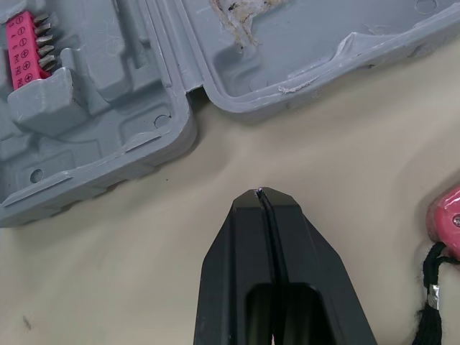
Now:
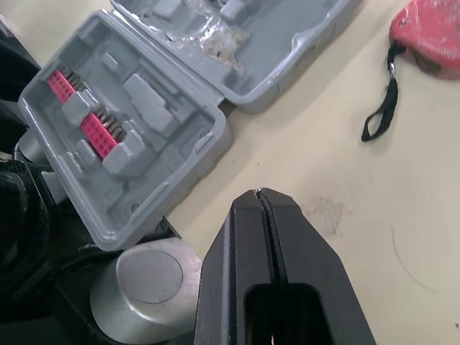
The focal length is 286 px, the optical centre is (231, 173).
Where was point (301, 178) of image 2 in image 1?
out of view
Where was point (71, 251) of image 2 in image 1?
out of view
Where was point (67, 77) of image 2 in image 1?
out of view
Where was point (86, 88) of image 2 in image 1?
out of view
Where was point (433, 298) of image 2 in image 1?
out of view
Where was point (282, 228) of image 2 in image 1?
on the gripper
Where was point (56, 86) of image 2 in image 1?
out of view
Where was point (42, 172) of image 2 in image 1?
out of view
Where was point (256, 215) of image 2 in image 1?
on the gripper
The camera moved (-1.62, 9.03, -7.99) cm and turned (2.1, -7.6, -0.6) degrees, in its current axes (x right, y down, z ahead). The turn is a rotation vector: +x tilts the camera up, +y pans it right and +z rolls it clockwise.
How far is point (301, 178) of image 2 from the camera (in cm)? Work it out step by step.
In image 1: out of view, so can't triangulate
Estimated depth ≈ 17.2 cm
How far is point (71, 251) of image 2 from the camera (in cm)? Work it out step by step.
In image 1: out of view, so can't triangulate
Estimated depth ≈ 25.4 cm
